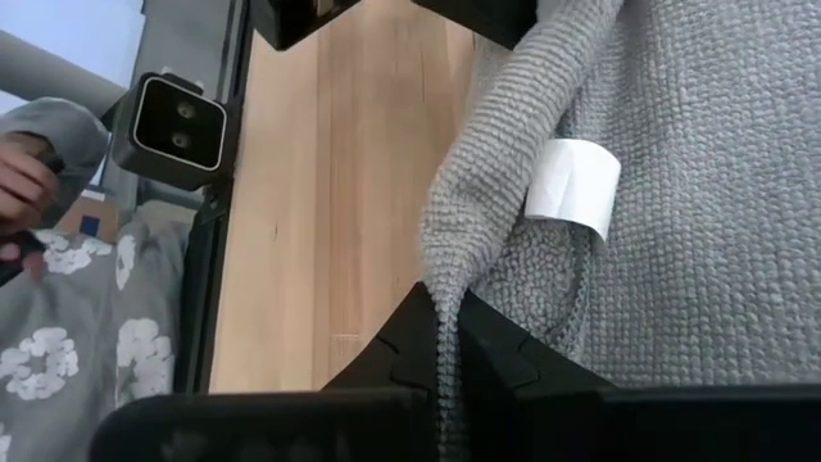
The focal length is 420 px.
What does the white tag measure across?
Answer: 0.7 in
For this image, determine the depth of the white tag.
Answer: 3.8 in
